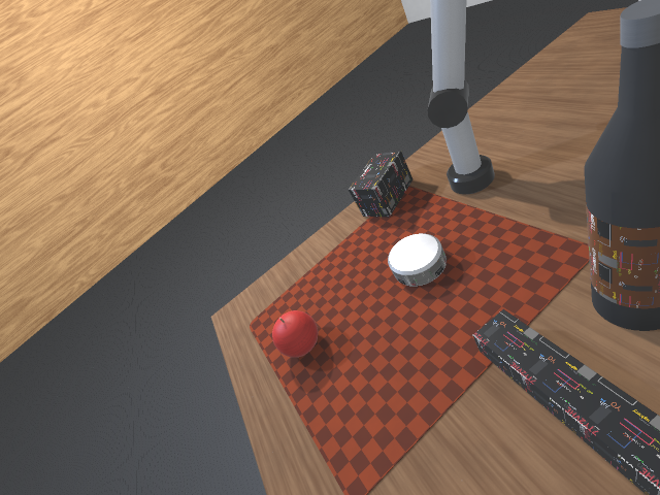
If I'm looking through this camera, how far away is the can at x=417, y=260? Answer: 53.0 cm
For this image, determine the depth of the box at x=382, y=185. Answer: 66.2 cm
what depth is the spot at pixel x=653, y=266 at Answer: 30.3 cm
